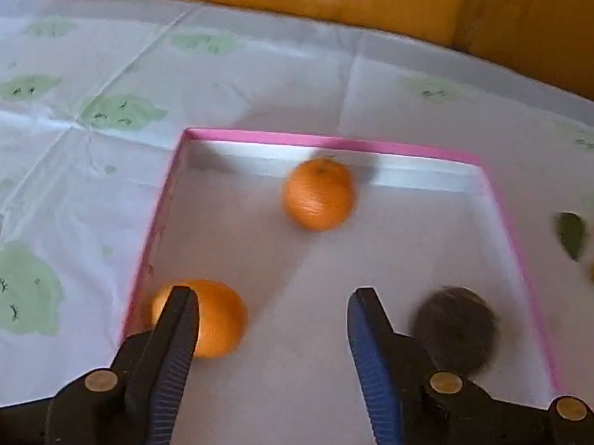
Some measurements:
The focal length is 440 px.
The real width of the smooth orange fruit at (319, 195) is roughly 3.9 centimetres.
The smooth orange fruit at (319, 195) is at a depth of 22.1 centimetres.
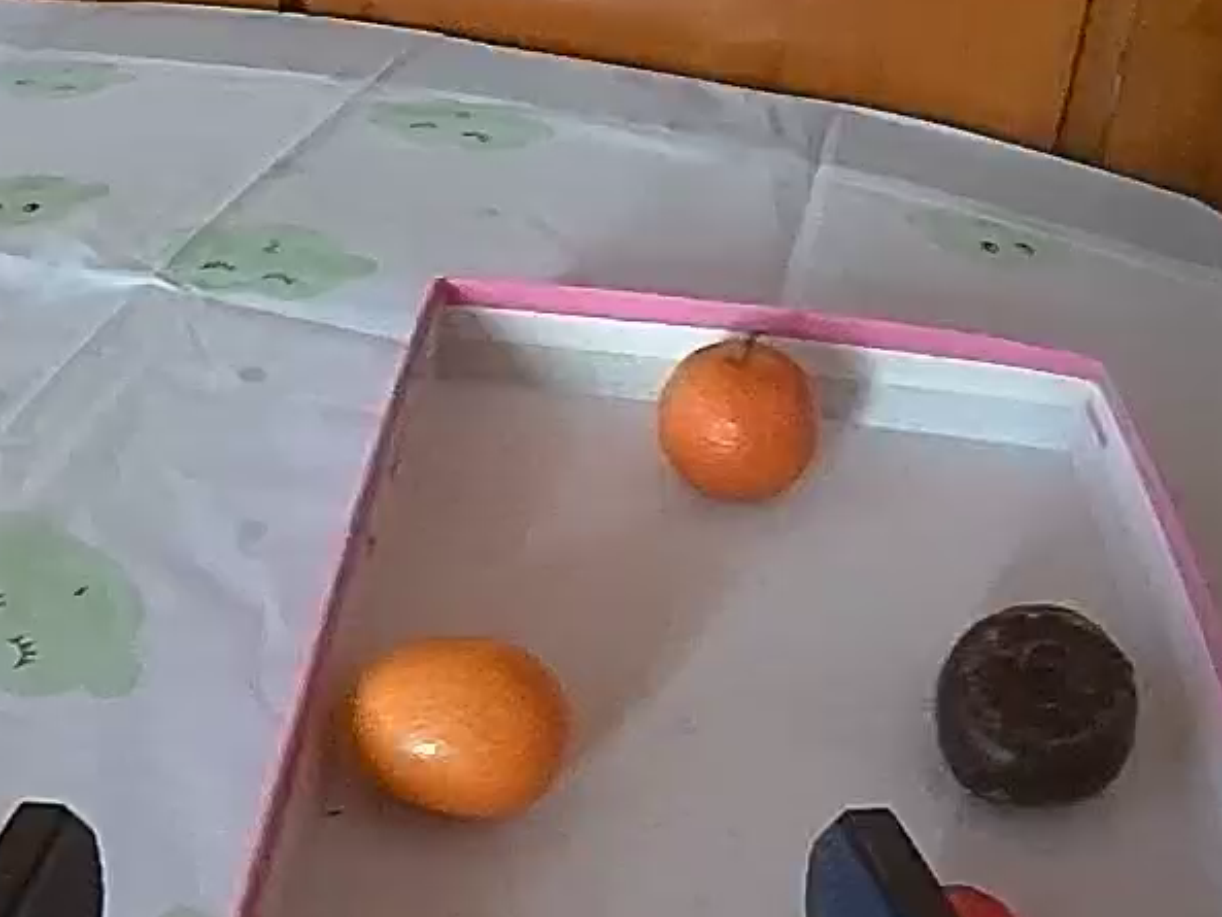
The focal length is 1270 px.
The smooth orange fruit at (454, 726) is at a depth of 22.0 centimetres.
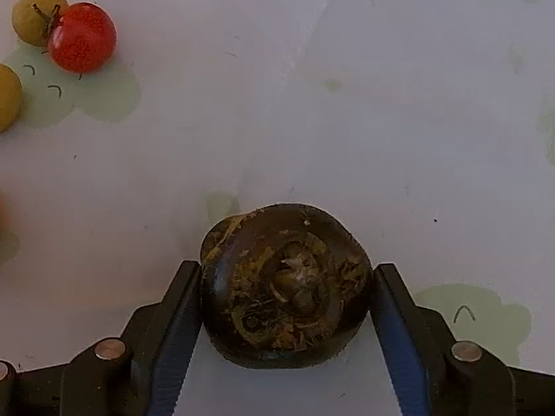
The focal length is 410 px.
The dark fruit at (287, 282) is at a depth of 10.1 centimetres.
